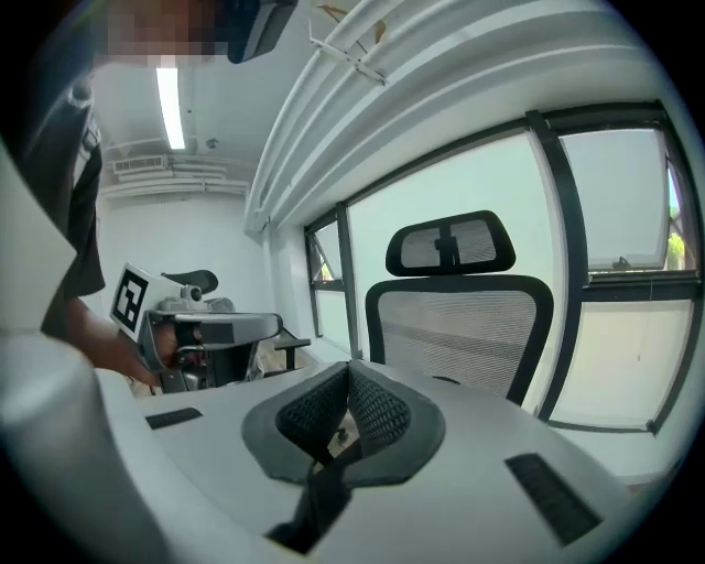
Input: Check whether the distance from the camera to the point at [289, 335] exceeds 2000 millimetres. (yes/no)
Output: Yes
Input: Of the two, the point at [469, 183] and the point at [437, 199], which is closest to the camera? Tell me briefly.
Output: The point at [469, 183], by the look of it.
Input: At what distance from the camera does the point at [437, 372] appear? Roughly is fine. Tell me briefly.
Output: 396 millimetres, roughly.
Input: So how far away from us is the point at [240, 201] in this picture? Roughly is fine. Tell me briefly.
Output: The camera is 2603 millimetres from the point at [240, 201].
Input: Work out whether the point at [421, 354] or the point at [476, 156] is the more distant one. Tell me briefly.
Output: I'd go with the point at [476, 156].
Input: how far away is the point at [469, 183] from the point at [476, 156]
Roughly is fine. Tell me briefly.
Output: About 177 millimetres.
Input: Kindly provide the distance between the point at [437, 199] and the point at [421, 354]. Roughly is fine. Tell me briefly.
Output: About 1020 millimetres, straight-line.
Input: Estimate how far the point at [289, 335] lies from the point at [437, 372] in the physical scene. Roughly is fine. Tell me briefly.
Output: roughly 2712 millimetres
